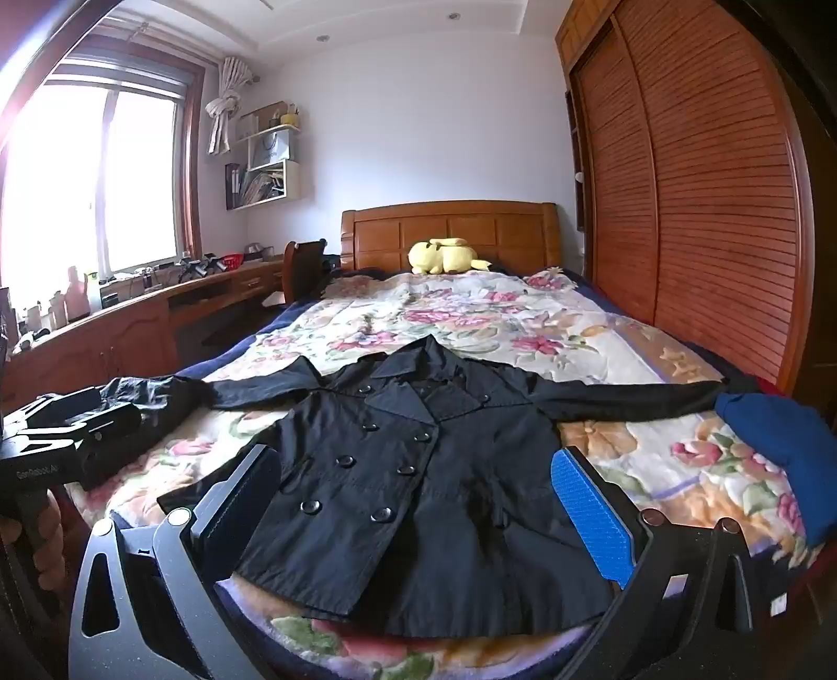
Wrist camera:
In camera depth, does carrying the sleeve located at (568, 402) to the large black button located at (382, 516) take it farther from the lens or closer to the lens?
Answer: closer
With the sleeve located at (568, 402) as the reference, is the large black button located at (382, 516) to its left or right in the image?
Answer: left
Considering only the image's vertical axis, to reach the wooden headboard located at (512, 235), which way does the large black button located at (382, 516) need to move?
Answer: up
To head to the large black button located at (382, 516), should the yellow plush toy located at (451, 256) move down or up in the image?
Answer: down
When the wooden headboard located at (512, 235) is moved over to the large black button located at (382, 516), does it end up farther from the camera or closer to it?
Answer: closer
which way does the sleeve located at (568, 402) move in the image to get to the wooden headboard located at (512, 235), up or down?
Answer: up
